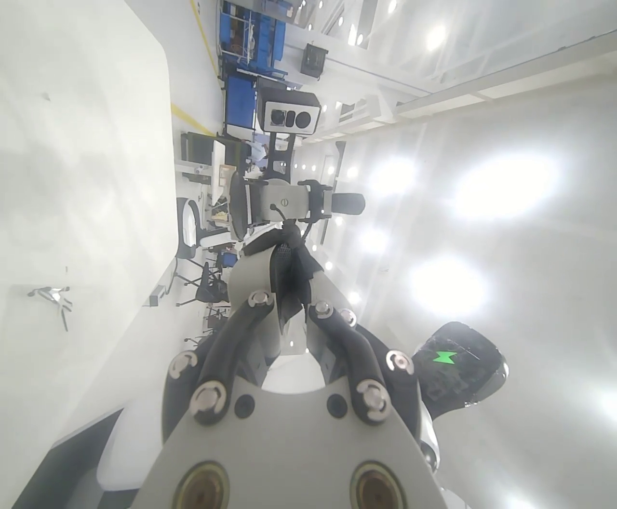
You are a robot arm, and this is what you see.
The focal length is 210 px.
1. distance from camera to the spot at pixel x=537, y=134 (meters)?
~2.990 m
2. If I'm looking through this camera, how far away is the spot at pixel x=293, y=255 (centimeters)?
~13.1 cm
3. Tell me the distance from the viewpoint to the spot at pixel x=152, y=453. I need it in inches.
~13.8 in
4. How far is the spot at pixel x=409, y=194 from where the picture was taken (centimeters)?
~441.7 cm
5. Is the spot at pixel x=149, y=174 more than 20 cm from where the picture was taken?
Yes
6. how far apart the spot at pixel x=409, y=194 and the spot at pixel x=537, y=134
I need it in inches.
~71.5 in
